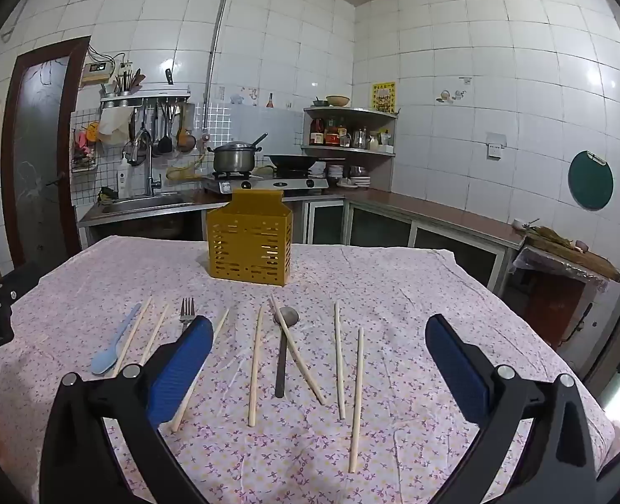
The depth offset of the surface at (420, 57) relative to the surface at (482, 227) is 37 cm.
The depth offset of the surface at (237, 82) relative to the surface at (441, 354) is 139 cm.
The depth offset of the surface at (352, 124) relative to the surface at (161, 88) is 79 cm.
The vector from the surface at (352, 124) to the surface at (161, 88) has a length of 153 cm.
The surface at (441, 354) lies at a distance from the surface at (420, 57) of about 222 cm.
The distance from the surface at (482, 227) to the surface at (237, 82) is 180 cm.
